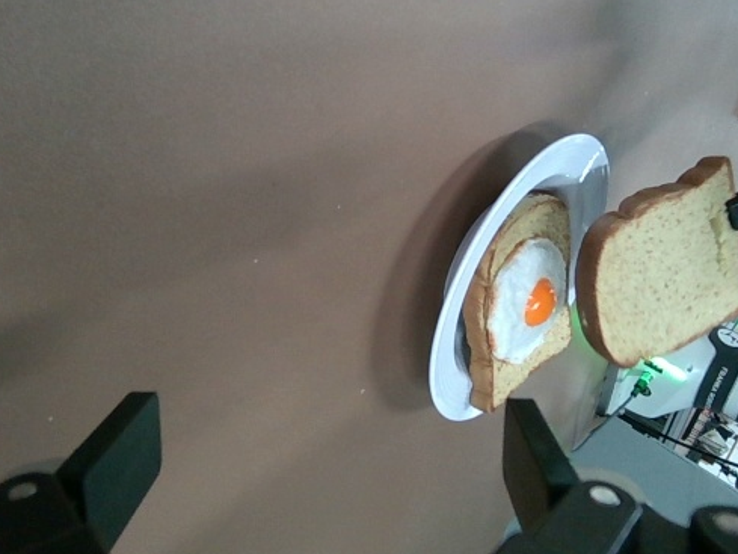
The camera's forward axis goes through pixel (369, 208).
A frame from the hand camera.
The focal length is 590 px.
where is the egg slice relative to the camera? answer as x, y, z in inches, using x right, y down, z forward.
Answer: (4.4, 2.0, 15.9)
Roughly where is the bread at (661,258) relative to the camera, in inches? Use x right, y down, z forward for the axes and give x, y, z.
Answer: (8.6, 1.5, 17.3)
